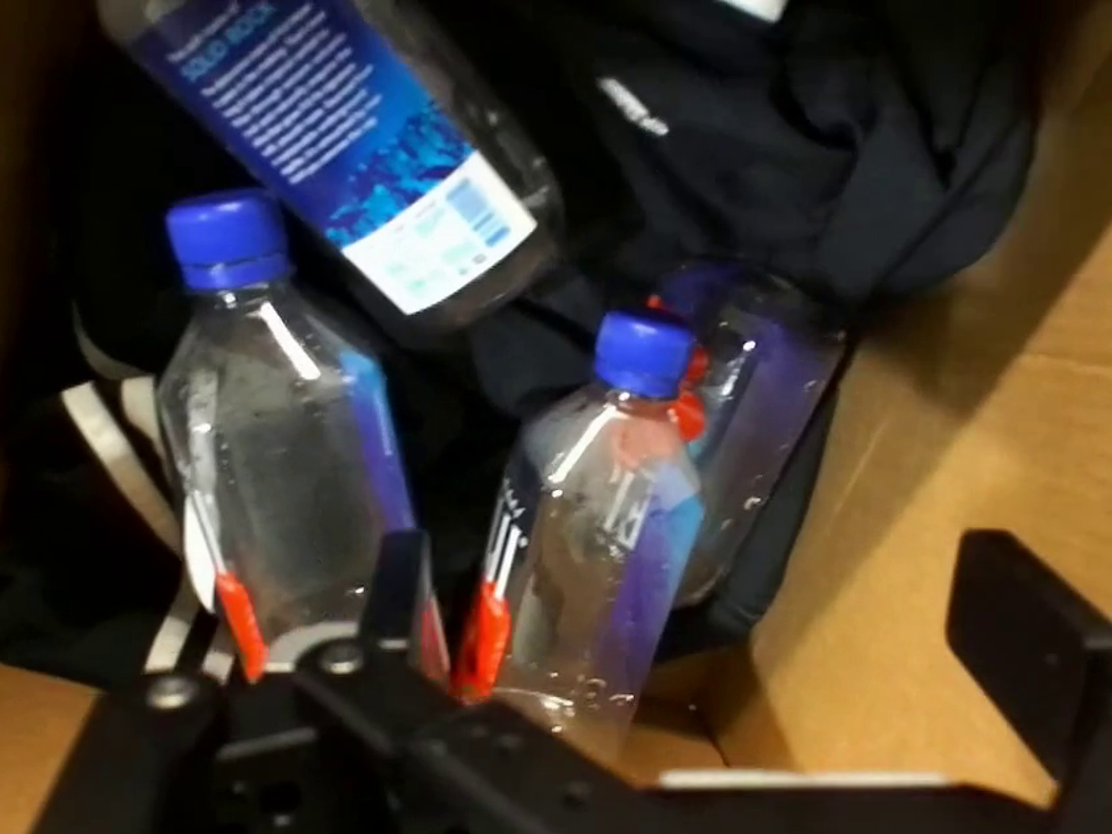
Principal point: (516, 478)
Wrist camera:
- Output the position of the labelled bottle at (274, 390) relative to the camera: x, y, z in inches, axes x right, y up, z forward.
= (-2.6, 0.9, 10.6)
